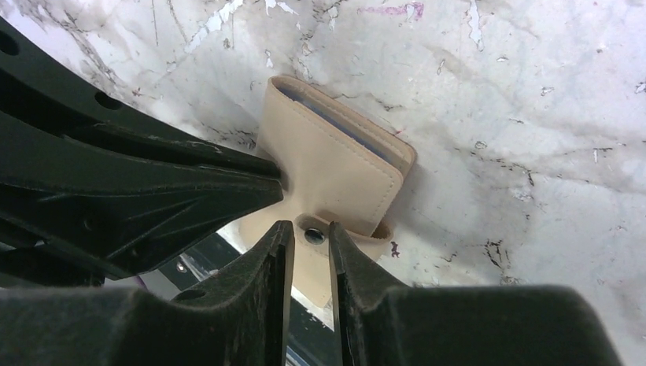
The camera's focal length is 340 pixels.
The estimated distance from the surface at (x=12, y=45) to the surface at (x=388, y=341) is 14 cm.
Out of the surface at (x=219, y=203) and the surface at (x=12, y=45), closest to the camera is the surface at (x=12, y=45).
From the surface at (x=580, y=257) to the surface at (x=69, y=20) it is 37 cm.
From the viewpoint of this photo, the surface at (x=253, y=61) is 17 cm away.
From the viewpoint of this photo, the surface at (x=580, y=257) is 12 cm away.
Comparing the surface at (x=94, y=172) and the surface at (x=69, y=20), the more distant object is the surface at (x=69, y=20).
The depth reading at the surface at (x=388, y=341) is 3 cm.
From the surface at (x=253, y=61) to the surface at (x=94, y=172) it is 10 cm.
